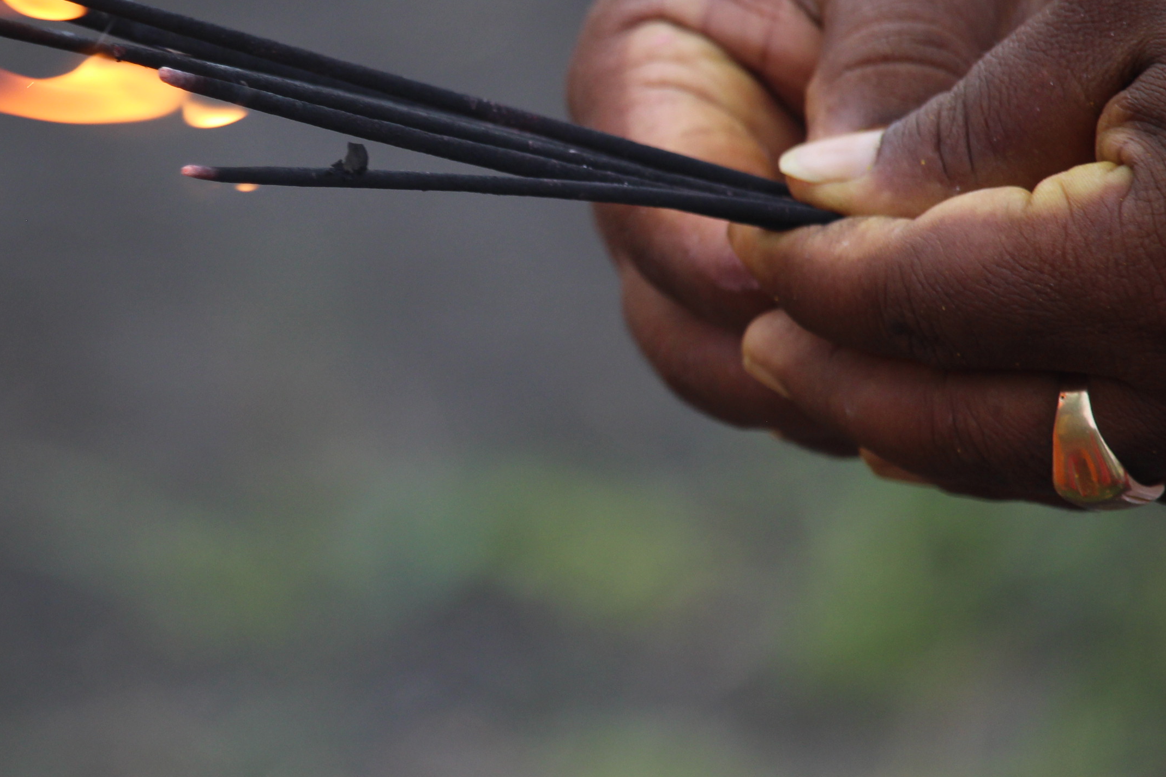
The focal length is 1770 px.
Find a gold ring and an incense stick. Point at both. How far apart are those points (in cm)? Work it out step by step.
Gold ring: at (1091, 462), depth: about 28.4 cm
Incense stick: at (378, 110), depth: about 27.2 cm
Difference across the image: about 12.7 cm
Depth difference = 28.4 - 27.2 = 1.2 cm
Total distance = sqrt(difference across the image^2 + depth difference^2) = sqrt(12.7^2 + 1.2^2) = 12.8 cm
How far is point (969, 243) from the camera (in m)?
0.28
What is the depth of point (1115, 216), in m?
0.27
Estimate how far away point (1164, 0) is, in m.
0.26
